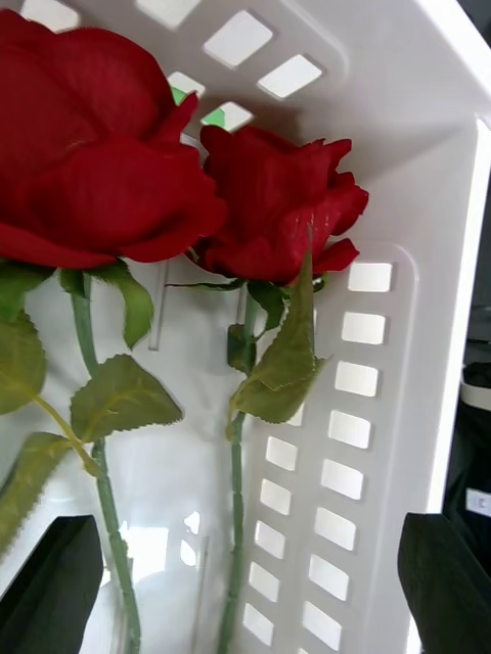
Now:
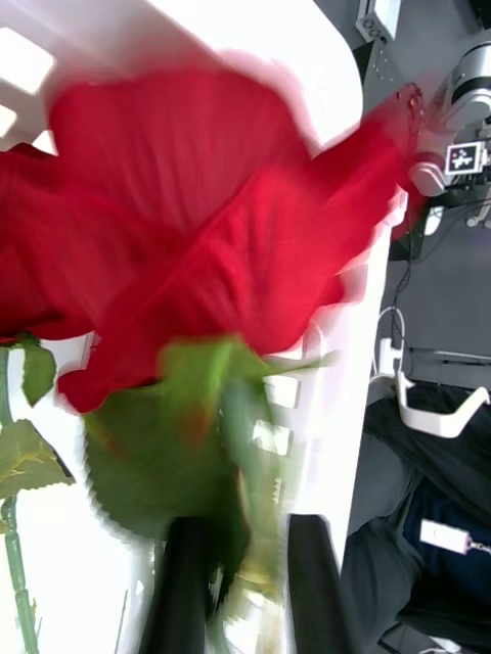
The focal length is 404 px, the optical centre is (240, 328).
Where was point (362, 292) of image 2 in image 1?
[465, 209]
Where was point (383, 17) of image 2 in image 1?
out of view
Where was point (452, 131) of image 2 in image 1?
out of view
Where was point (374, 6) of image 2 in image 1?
out of view
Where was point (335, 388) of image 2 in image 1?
[433, 321]
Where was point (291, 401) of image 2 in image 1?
[378, 338]
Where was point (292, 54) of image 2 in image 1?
out of view
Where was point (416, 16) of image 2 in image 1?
out of view
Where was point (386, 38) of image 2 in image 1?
out of view
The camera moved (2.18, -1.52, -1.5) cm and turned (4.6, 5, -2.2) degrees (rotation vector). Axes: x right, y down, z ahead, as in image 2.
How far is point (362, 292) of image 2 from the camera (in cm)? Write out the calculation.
Match in image 1: (465, 209)
Lens distortion: small
Without the rotation = (465, 209) rotated by (-4.6, -5, 2.2) degrees = (421, 255)
Shift in x = 421 − 362 = 59 px
Pixels from centre = 421 − 240 = 181 px
Depth = (focal length × move right − pixels from centre × move ahead) / shift = (404 × 2.18 − 181 × (-1.5)) / 59 = (880.72 − (-271.5)) / 59 = 1152.22 / 59 = 19.5 cm
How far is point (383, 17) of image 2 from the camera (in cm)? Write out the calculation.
Match in image 1: out of view, so can't triangulate
Depth ≈ 167.3 cm
